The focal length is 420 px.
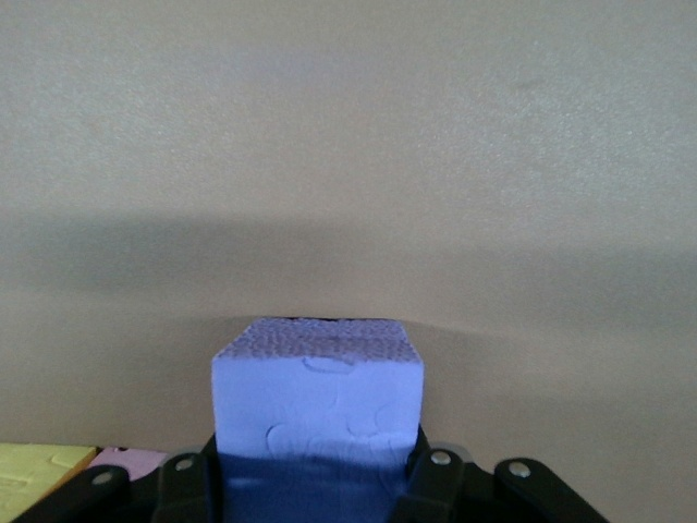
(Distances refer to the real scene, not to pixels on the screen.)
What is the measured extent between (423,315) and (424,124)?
75mm

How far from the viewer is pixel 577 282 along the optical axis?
168 mm

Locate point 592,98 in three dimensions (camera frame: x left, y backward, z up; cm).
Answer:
(-9.1, -15.7, 6.2)

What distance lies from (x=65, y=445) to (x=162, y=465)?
0.114 meters

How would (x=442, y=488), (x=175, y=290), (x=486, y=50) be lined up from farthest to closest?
(x=175, y=290), (x=486, y=50), (x=442, y=488)

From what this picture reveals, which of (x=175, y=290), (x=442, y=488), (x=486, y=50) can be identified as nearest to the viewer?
(x=442, y=488)

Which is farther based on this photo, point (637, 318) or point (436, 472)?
point (637, 318)

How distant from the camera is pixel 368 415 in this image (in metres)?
0.113

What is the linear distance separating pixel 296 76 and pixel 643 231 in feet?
0.484

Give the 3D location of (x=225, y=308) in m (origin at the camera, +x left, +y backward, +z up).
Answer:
(0.052, -0.177, -0.019)

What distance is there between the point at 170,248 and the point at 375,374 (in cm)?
10.8

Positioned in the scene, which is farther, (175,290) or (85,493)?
(175,290)

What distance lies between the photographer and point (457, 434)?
18.1cm

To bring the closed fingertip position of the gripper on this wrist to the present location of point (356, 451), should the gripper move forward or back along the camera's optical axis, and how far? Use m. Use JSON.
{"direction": "back", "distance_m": 0.050}

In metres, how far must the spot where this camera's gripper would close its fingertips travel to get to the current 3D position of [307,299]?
0.047

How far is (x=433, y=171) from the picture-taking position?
16.4 centimetres

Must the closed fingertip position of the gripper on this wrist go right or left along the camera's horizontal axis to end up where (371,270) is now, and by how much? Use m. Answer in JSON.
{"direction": "right", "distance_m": 0.019}

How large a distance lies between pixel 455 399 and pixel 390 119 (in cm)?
11.8

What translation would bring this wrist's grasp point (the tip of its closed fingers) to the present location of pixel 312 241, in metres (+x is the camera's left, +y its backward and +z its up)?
(0.005, -0.006, 0.069)

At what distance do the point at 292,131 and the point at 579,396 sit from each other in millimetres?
160

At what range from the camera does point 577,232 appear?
0.542 feet

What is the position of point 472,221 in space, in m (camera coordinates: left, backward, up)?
(-0.048, -0.166, 0.016)

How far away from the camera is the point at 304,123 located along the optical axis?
16.3 cm

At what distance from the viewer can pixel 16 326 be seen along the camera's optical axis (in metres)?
0.183

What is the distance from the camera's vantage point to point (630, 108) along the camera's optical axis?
157 millimetres

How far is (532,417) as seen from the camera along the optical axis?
0.178 m
